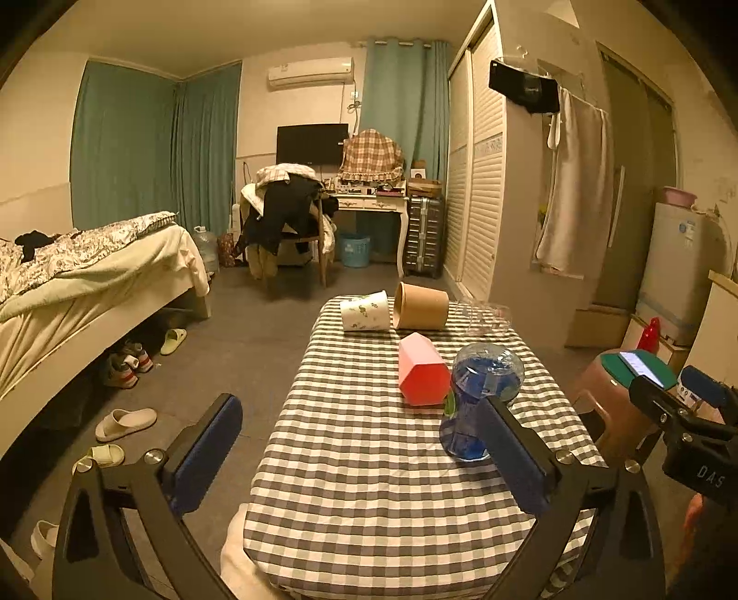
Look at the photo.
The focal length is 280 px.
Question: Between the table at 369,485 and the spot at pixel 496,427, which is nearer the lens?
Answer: The spot at pixel 496,427

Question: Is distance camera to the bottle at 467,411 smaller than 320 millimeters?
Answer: Yes

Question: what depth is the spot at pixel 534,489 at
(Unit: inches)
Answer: 2.4 inches

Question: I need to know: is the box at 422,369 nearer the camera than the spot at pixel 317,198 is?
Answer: Yes

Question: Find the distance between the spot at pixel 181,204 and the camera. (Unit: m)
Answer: 2.901 meters

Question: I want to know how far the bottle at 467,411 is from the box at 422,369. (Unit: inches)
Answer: 3.5 inches

